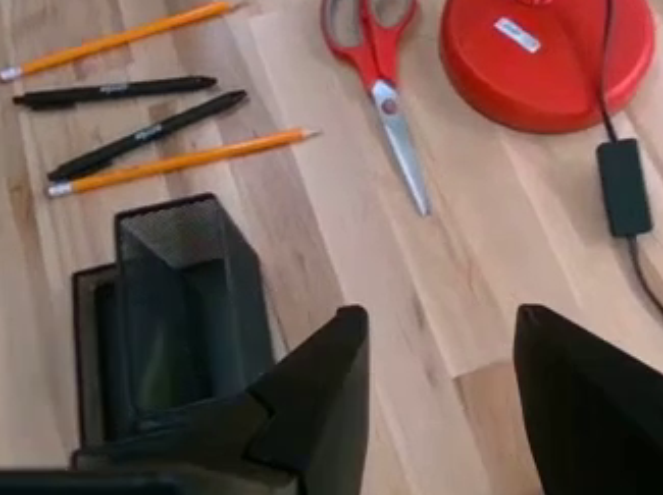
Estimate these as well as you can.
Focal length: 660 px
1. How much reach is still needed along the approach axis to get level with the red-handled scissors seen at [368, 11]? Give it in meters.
Approx. 0.401 meters.
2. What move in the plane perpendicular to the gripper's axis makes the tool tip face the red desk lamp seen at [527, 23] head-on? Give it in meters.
It needs 0.083 meters to the right and 0.023 meters up.
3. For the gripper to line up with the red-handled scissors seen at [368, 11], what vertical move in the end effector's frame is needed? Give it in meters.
It's 0.029 meters up.
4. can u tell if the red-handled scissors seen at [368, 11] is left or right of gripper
Pretty sure it's left.
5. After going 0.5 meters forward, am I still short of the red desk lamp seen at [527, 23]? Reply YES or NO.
NO
